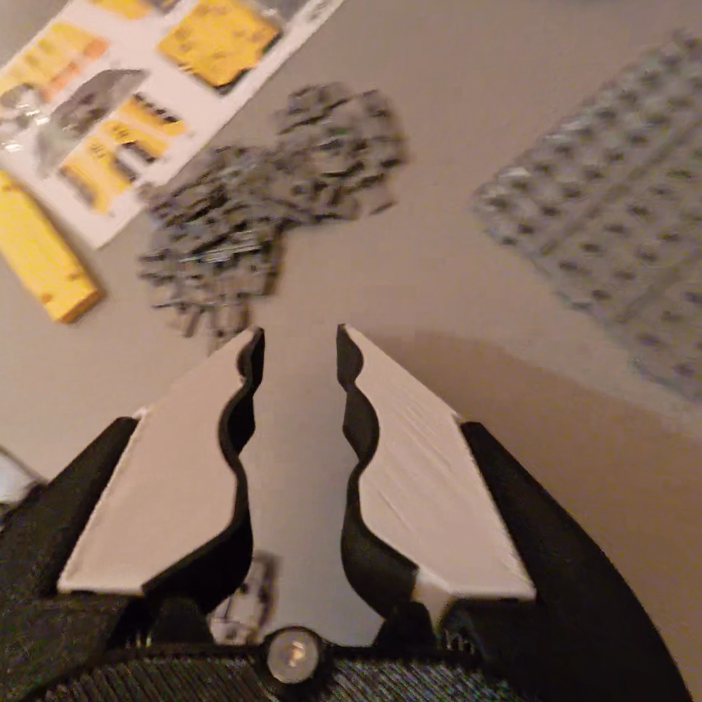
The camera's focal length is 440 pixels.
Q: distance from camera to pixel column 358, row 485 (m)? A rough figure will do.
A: 0.08 m
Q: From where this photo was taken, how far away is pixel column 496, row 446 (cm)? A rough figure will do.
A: 9 cm
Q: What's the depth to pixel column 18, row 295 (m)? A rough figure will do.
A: 0.20 m
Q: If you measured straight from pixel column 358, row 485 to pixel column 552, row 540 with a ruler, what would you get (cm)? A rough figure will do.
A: 3 cm
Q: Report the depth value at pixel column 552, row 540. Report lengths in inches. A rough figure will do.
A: 3 in
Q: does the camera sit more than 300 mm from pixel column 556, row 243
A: no
